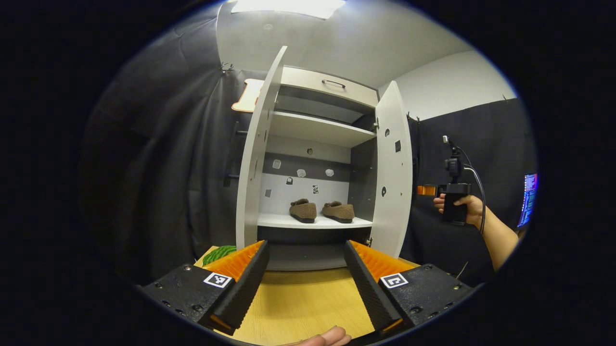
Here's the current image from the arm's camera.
the cabinet seen at (313, 129) observed depth ... 65.6 cm
the spot at (399, 122) distance to camera ... 42.9 cm
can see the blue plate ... no
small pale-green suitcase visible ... no
